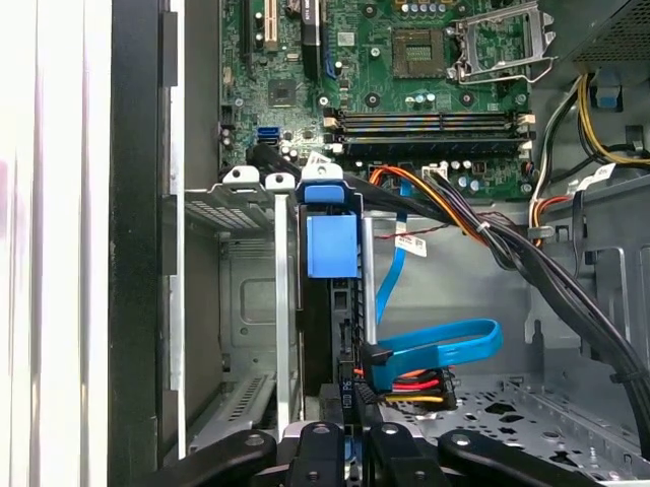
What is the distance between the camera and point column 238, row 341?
roughly 31.8 cm
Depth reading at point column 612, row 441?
roughly 19.8 cm
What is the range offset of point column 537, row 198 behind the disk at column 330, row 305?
roughly 13.0 cm
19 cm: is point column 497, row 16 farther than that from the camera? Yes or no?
yes
